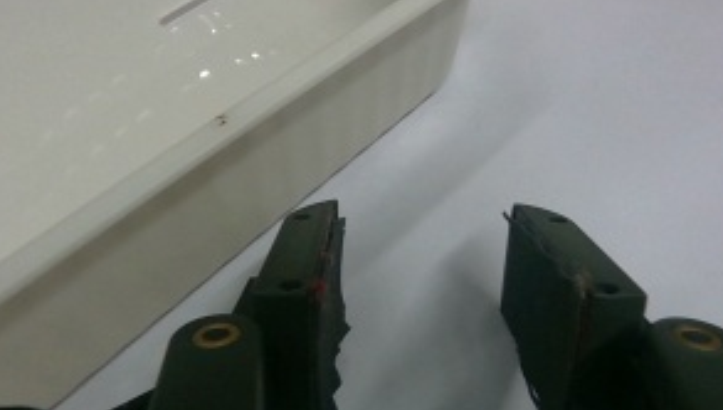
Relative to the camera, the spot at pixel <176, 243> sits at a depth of 4in.
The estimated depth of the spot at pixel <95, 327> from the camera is 4in.
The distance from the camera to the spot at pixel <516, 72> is 6in.
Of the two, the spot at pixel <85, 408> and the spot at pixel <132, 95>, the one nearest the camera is the spot at pixel <85, 408>.
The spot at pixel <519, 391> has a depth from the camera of 4in.
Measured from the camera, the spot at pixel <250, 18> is 7in away.
